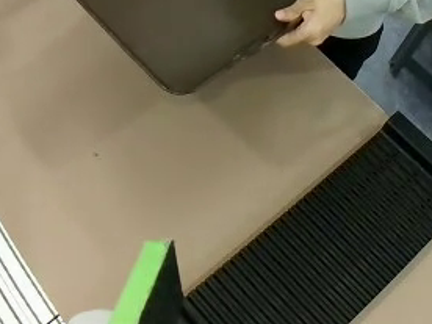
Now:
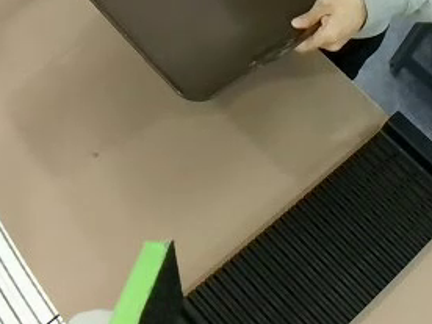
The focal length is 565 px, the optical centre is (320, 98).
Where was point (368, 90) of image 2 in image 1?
[368, 89]
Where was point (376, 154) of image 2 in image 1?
[376, 153]
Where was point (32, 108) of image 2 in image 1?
[31, 108]
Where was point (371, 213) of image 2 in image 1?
[371, 213]
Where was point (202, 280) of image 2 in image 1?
[202, 280]
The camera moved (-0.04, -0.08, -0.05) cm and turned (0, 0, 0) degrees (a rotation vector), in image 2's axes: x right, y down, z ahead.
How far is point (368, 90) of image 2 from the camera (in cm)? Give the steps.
Match in image 1: (368, 89)
Lens distortion: small
With the camera's turn undone = (368, 89) rotated by (0, 0, 0) degrees = (368, 89)
Disparity in y = 89 - 90 = -1 px, too small to triangulate
Depth ≈ 201.9 cm
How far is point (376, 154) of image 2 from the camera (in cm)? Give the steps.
Match in image 1: (376, 153)
Lens distortion: small
With the camera's turn undone = (376, 153) rotated by (0, 0, 0) degrees = (376, 153)
Disparity in y = 153 - 154 = -1 px, too small to triangulate
Depth ≈ 86.8 cm
